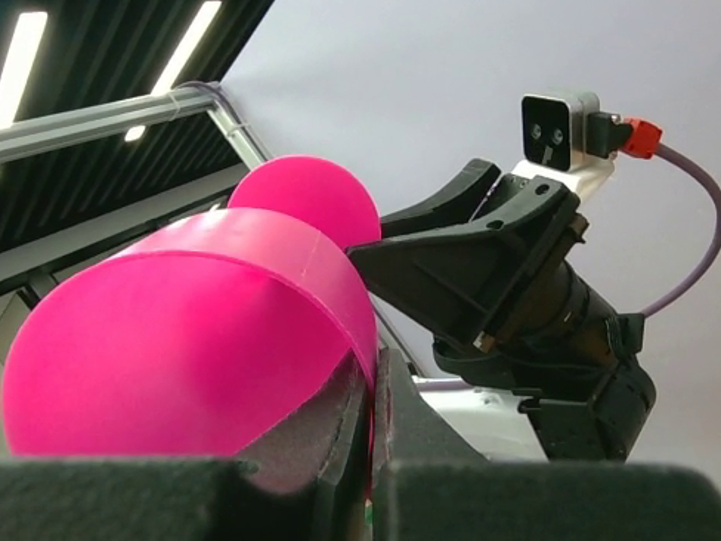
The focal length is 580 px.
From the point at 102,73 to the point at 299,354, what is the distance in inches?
119.84

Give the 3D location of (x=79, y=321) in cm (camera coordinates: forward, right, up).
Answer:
(13.7, -6.5, -1.2)

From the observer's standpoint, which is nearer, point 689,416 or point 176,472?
point 176,472

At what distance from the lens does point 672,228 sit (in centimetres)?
63.0

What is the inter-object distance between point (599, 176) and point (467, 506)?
1.057 feet

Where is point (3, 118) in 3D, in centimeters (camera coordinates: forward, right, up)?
(254.7, -151.2, 64.3)

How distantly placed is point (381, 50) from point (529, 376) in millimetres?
510

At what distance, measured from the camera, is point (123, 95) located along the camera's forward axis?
10.066 ft

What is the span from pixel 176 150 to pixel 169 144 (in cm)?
14.1

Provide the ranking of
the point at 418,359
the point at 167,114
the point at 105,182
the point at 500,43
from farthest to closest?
the point at 105,182
the point at 418,359
the point at 167,114
the point at 500,43

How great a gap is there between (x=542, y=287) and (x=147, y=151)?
13.075ft

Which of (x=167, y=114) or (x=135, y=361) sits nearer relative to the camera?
(x=135, y=361)

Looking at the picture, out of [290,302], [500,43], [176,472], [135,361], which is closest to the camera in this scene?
[176,472]

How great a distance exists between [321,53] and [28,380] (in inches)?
29.11

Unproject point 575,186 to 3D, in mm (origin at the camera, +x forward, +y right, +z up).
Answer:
(311, 119, 46)

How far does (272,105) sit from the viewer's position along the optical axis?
2.902 feet

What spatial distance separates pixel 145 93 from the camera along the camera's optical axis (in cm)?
318.6

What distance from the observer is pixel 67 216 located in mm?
3950

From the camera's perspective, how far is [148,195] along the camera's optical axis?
4490 millimetres

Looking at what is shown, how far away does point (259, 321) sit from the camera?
17.3 cm

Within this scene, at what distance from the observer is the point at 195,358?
16.6 cm

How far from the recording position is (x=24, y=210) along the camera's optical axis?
3.548 metres

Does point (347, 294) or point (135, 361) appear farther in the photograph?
point (135, 361)
